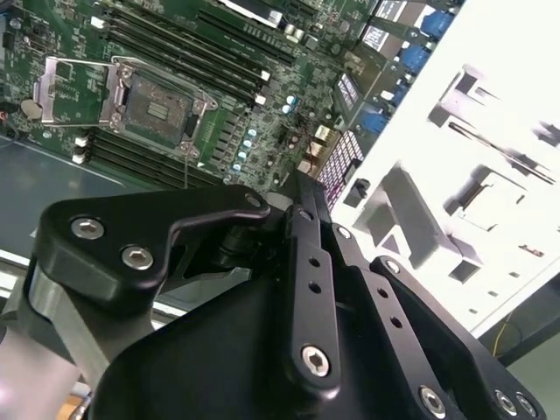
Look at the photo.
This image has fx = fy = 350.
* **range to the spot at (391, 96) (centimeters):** 21.5
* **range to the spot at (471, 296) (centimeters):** 48.2
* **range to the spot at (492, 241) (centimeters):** 43.1
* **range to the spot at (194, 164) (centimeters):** 36.8
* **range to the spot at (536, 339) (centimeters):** 170.5
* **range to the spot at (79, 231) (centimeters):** 7.2
